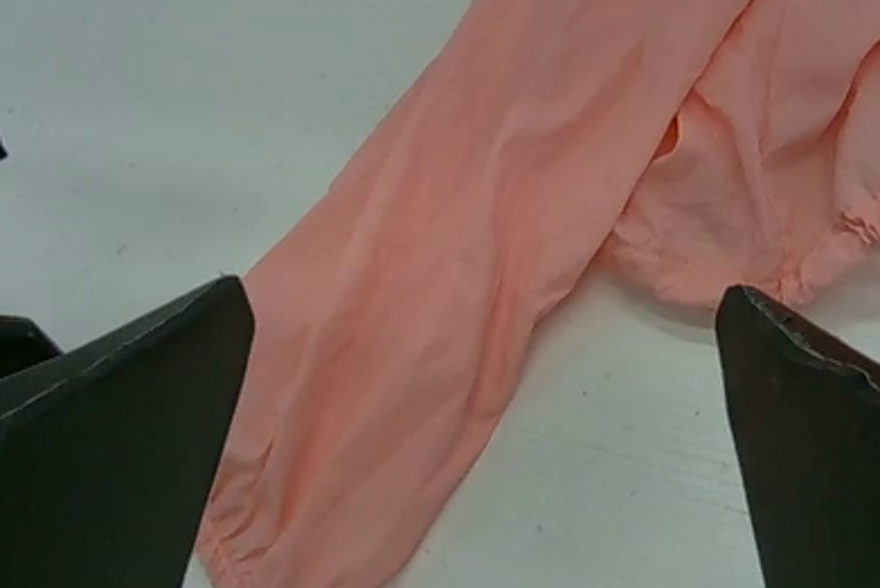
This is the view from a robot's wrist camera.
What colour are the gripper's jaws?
The gripper's jaws are very dark, close to black.

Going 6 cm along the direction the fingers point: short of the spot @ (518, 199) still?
yes

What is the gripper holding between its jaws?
Nothing, the jaws are open

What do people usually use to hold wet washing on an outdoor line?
Clothes pegs

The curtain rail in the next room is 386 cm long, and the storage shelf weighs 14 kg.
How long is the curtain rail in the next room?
386 cm

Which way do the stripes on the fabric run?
The fabric has no stripes; it is plain.

